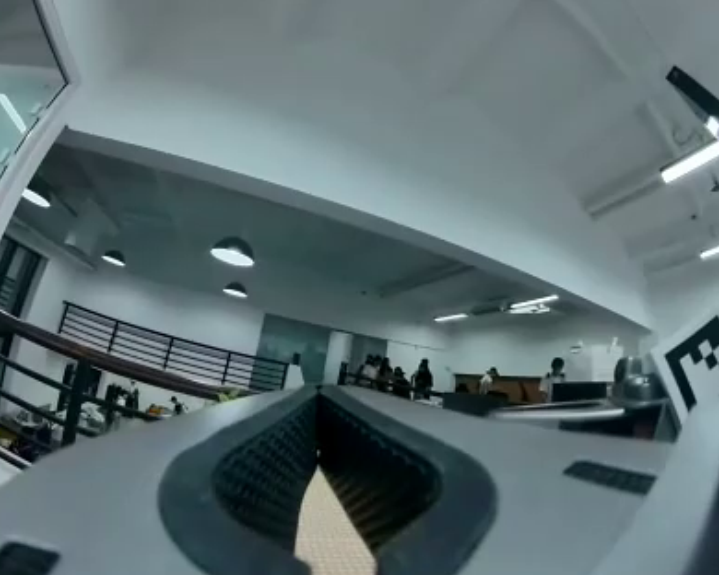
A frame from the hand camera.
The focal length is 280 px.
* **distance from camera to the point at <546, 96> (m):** 2.20
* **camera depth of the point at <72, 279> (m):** 4.70
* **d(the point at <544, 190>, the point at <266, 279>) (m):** 5.99
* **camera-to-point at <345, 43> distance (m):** 1.94
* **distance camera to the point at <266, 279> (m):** 6.73
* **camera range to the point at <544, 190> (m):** 2.91
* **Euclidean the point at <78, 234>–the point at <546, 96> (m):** 6.49
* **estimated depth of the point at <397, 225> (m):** 1.84
